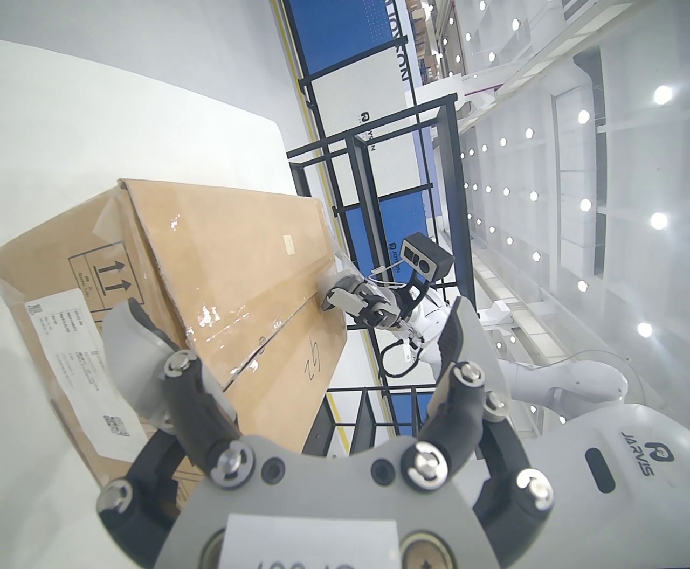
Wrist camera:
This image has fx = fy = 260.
I'd like the distance from the camera to point (338, 111). 8.9 feet
From the camera's point of view, is point (521, 95) more than 6 feet away? Reply YES or NO. YES
Depth estimate for point (76, 470), please. 0.6 feet
Which one is closer up, point (213, 84) or point (445, 87)? point (213, 84)
Point (129, 335): more than 0.5 feet from the lens or not? Reply YES or NO. NO
How far do you reckon point (445, 87) is from point (221, 435)? 17.0 feet
Give me the range from the camera to point (221, 435). 0.2 feet
